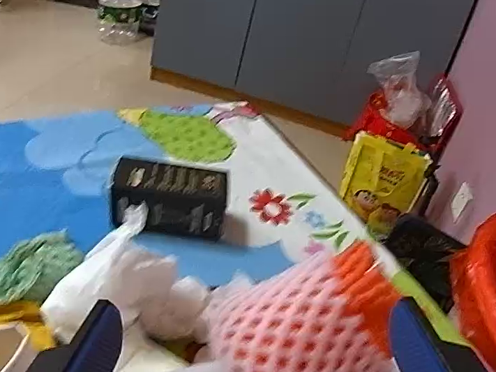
Poking the black box at [169, 197] so it moves toward the image's vertical centre line: left or right side?

Left

In normalised coordinates running from -1 at the right edge to +1 at the left edge, is the black box at [169, 197]'s horizontal coordinate positive or negative?

Positive

